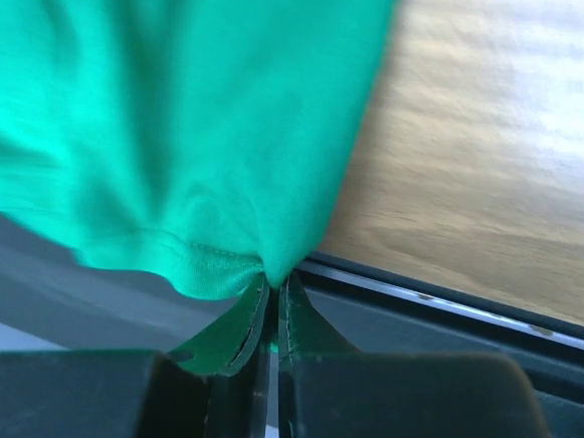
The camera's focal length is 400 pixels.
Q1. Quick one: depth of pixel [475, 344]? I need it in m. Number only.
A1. 0.166

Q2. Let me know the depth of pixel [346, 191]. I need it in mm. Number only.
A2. 146

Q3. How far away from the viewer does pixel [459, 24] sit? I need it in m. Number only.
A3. 0.109

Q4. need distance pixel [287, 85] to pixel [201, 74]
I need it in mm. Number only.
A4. 31

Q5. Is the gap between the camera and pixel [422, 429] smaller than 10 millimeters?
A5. No.

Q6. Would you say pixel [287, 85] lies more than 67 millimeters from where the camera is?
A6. Yes.

